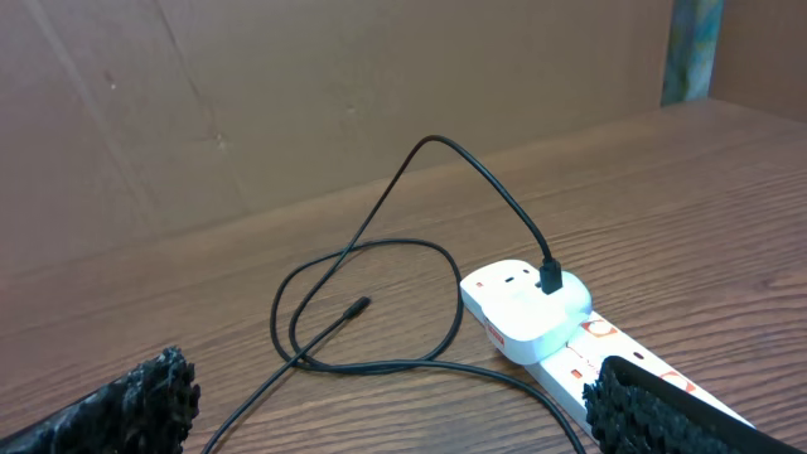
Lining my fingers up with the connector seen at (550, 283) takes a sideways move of 0.10 m right.
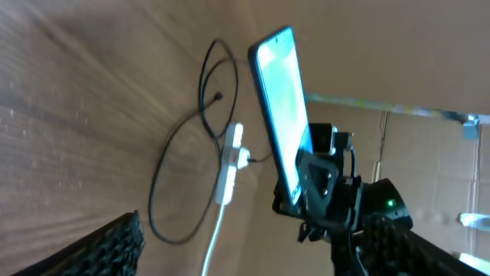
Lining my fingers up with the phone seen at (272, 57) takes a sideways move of 0.02 m right.
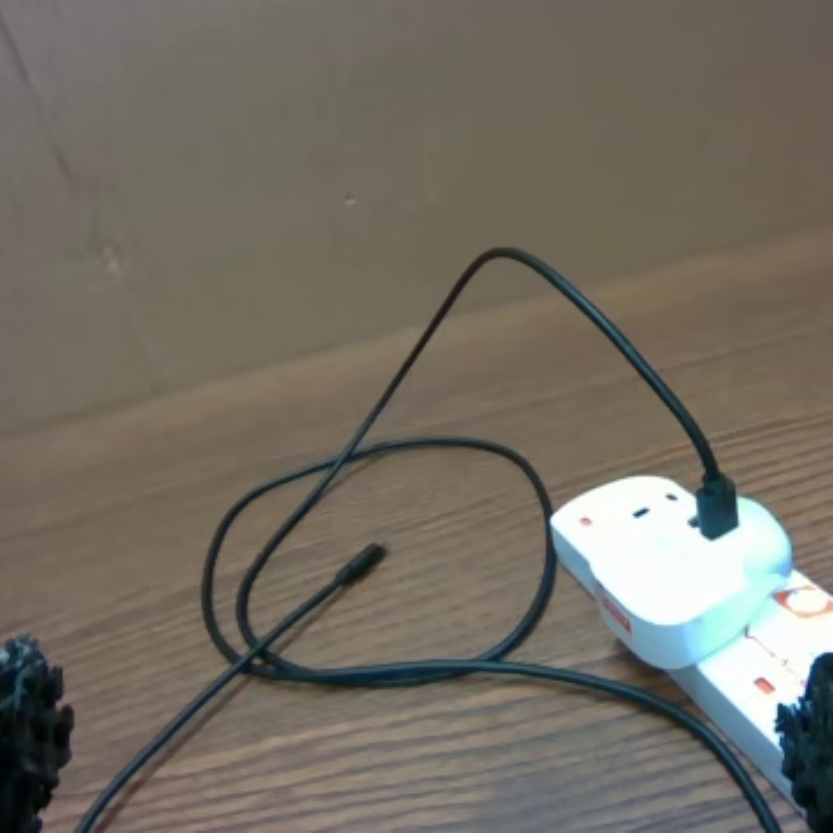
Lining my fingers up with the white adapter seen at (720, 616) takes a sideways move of 0.09 m right.
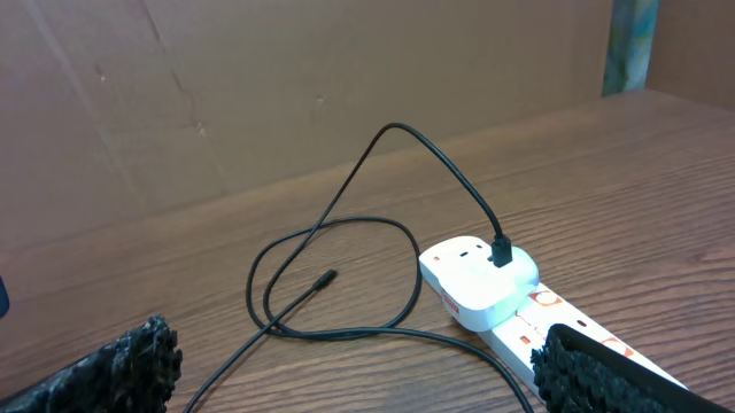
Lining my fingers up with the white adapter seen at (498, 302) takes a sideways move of 0.09 m right.
